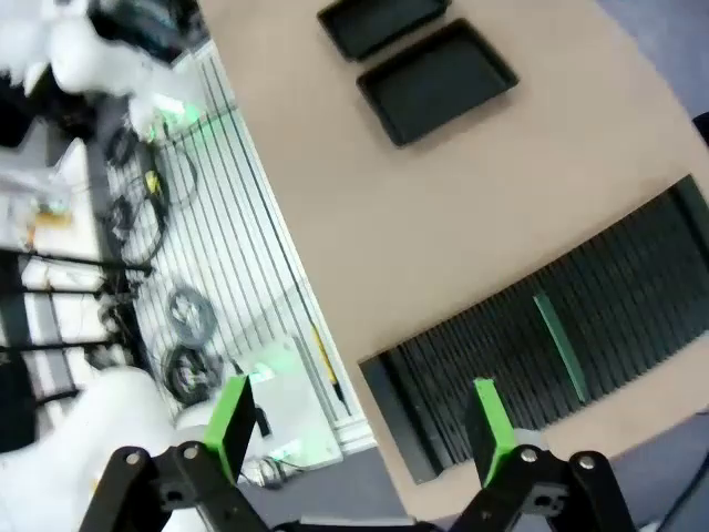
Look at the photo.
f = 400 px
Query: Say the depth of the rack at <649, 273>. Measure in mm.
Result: 379 millimetres
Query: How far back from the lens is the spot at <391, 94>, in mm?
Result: 534 millimetres
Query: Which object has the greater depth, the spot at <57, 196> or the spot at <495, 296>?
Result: The spot at <57, 196>
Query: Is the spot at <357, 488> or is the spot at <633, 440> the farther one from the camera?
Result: The spot at <357, 488>
